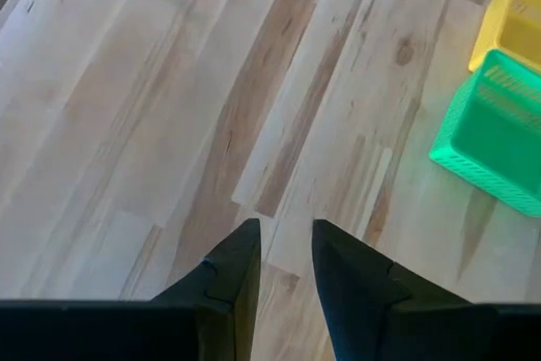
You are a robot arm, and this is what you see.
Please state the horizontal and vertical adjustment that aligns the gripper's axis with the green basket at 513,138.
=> 26.2 centimetres right / 2.8 centimetres down
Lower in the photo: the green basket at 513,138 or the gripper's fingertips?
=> the gripper's fingertips
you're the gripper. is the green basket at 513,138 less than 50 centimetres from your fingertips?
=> yes
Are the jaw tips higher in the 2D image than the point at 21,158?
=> no
